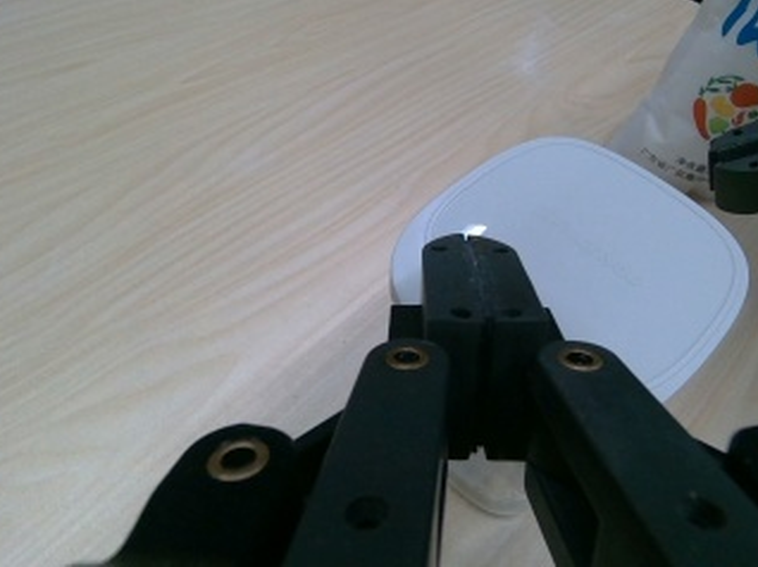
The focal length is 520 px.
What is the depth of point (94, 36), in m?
0.35
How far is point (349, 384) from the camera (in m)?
0.23
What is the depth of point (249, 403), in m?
0.22
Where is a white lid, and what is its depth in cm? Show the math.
Position in the image: (592, 256)
Endpoints: (434, 200), (738, 313)
Span in the image = √((738 − 434)² + (313 − 200)²) = 324 px
Actual span ≈ 7.2 cm
Distance from the camera = focal length × actual span ÷ span in the image = 520 × 7.2 ÷ 324 = 11.6 cm
